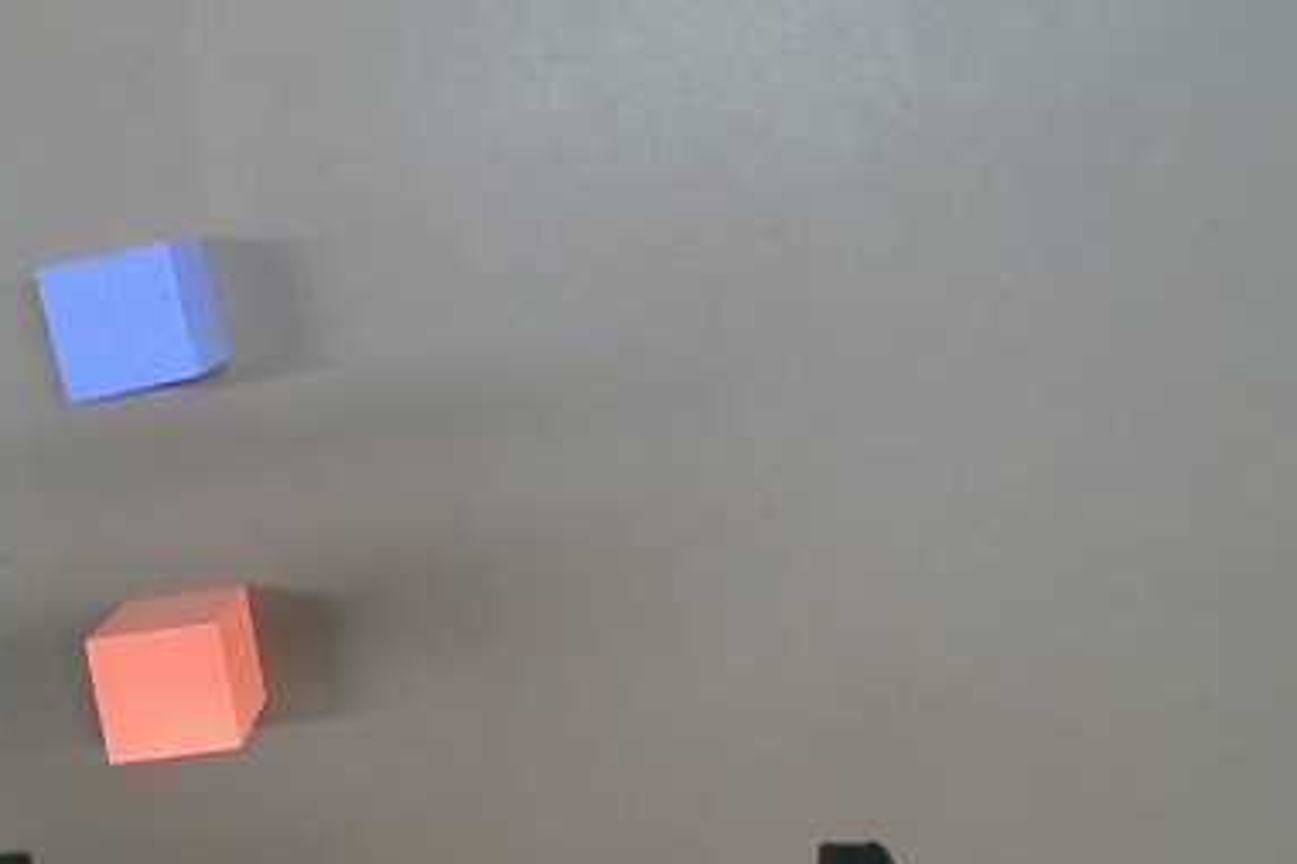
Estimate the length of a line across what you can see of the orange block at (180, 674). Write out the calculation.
Actual size ≈ 7.5 cm
Edge pixels: (97, 689), (258, 662)
Size in pixels = sqrt((258 - 97)^2 + (689 - 662)^2) = 163 px
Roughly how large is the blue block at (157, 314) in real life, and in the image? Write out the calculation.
Actual size ≈ 7.2 cm
Edge pixels: (53, 338), (216, 302)
Size in pixels = sqrt((216 - 53)^2 + (338 - 302)^2) = 167 px
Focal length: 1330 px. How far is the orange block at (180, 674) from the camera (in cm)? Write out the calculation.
Depth = focal length * actual size / size in pixels = 1330 * 7.5 / 163 = 61.2 cm
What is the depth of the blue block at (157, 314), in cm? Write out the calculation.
Depth = focal length * actual size / size in pixels = 1330 * 7.2 / 167 = 57.3 cm
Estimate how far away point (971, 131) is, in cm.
61.4
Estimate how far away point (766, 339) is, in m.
0.633
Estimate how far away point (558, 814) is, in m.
0.679
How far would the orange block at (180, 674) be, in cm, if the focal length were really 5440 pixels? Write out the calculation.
Depth = focal length * actual size / size in pixels = 5440 * 7.5 / 163 = 250.3 cm
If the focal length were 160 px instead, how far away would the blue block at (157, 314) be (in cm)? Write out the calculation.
Depth = focal length * actual size / size in pixels = 160 * 7.2 / 167 = 6.9 cm
